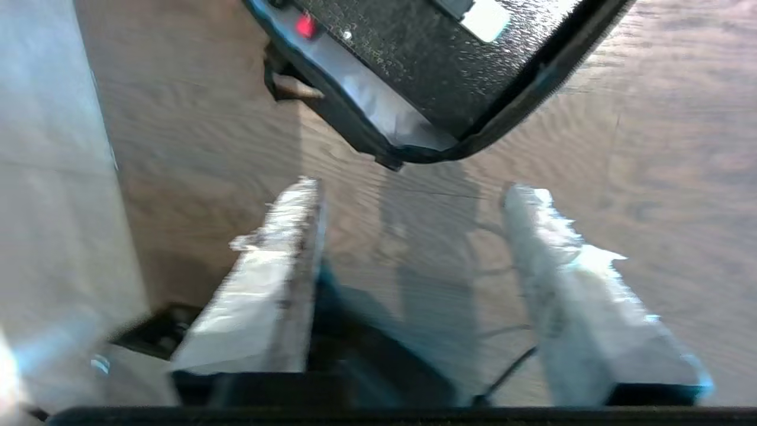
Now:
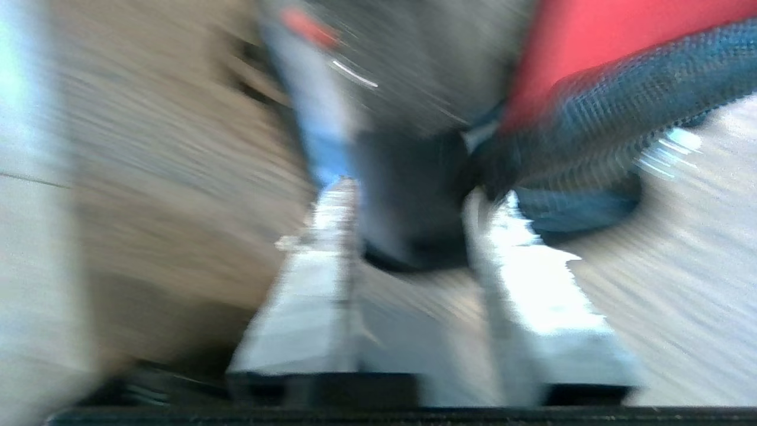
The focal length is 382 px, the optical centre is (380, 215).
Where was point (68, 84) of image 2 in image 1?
[102, 99]
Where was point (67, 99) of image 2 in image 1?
[103, 111]
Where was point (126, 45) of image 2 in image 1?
[139, 61]
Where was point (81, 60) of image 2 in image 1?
[109, 78]
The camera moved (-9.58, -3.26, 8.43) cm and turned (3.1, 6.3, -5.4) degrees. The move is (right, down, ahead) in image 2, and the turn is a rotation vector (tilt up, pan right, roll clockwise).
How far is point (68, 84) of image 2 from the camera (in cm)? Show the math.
In image 1: (102, 99)
Lens distortion: small
Without the rotation = (102, 99) rotated by (-3.1, -6.3, 5.4) degrees = (50, 82)
Shift in x = 50 - 68 = -18 px
Pixels from centre = 50 - 380 = -330 px
Depth = (focal length * move right - pixels from centre * move ahead) / shift = (382 * (-9.58) - (-330) * 8.43) / (-18) = (-3659.56 - (-2781.9)) / (-18) = -877.66 / (-18) = 48.8 cm
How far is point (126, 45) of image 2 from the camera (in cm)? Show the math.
In image 1: (139, 61)
Lens distortion: small
Without the rotation = (139, 61) rotated by (-3.1, -6.3, 5.4) degrees = (98, 49)
Shift in x = 98 - 126 = -28 px
Pixels from centre = 98 - 380 = -282 px
Depth = (focal length * move right - pixels from centre * move ahead) / shift = (382 * (-9.58) - (-282) * 8.43) / (-28) = (-3659.56 - (-2377.26)) / (-28) = -1282.3 / (-28) = 45.8 cm
